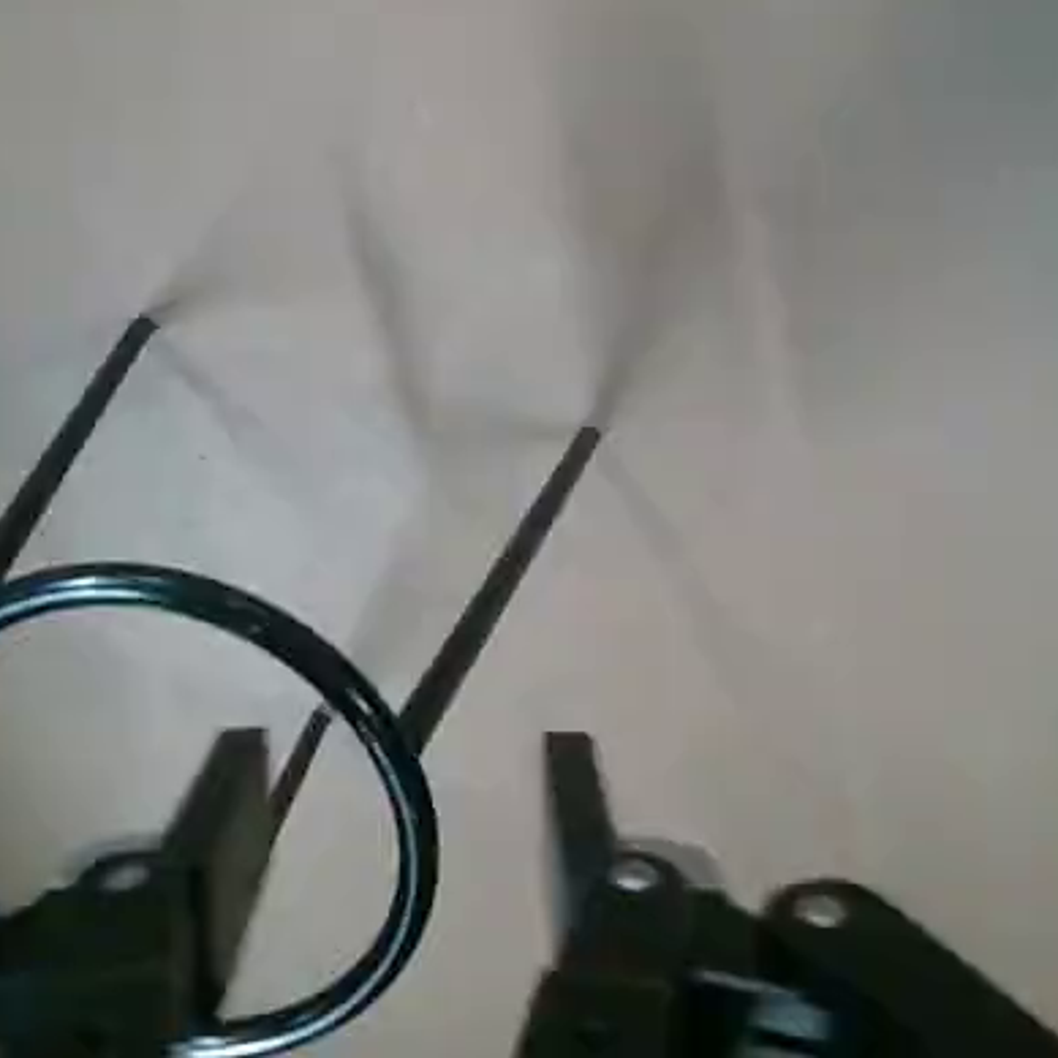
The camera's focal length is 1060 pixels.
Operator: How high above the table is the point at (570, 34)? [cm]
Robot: 0.0
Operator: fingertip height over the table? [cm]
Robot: 11.4
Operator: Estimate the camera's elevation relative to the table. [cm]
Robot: 24.4
